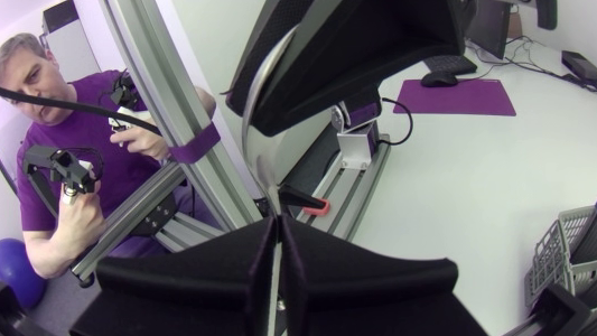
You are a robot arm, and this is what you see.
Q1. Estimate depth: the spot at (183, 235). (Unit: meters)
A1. 0.439 m

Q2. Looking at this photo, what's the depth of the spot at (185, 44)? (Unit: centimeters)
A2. 108.8 cm

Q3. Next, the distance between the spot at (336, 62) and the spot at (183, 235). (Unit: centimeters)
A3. 45.8 cm

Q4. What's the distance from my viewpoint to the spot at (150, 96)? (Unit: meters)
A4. 0.148 m

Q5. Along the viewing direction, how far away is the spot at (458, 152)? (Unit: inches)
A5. 17.3 in

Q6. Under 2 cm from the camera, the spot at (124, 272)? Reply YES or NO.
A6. NO

